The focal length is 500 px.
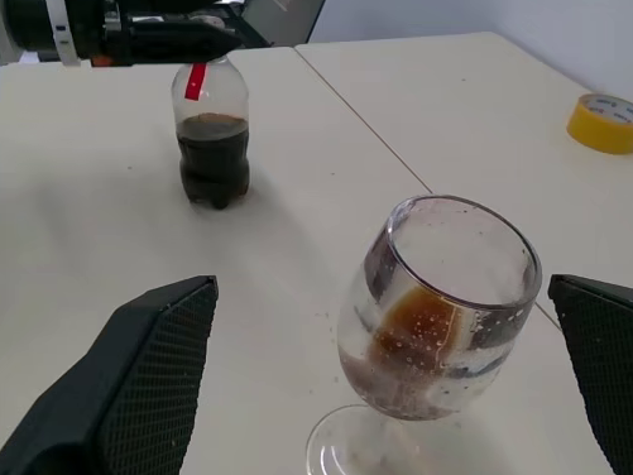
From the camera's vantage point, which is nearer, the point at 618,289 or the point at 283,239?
the point at 618,289

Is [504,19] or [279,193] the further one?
[504,19]

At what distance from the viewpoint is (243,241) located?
41.4cm

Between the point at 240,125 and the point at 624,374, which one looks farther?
the point at 240,125

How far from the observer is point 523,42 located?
0.804 metres

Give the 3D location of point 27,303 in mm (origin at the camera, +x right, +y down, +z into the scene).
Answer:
(-206, 47, 356)

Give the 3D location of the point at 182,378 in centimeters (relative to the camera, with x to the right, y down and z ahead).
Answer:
(-2.2, 2.3, 8.1)

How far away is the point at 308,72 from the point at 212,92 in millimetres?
330

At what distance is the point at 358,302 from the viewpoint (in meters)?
0.191

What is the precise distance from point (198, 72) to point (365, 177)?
199 mm

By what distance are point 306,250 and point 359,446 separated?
169 mm

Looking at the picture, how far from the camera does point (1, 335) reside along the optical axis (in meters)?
0.335

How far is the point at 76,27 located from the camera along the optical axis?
0.313 meters

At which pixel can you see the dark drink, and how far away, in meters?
[214, 157], 0.402 meters

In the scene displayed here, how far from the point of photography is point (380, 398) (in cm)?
19.4

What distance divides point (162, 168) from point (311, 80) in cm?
26.9

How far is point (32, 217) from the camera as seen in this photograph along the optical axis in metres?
0.423

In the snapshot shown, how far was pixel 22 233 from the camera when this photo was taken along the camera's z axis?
41.0 centimetres
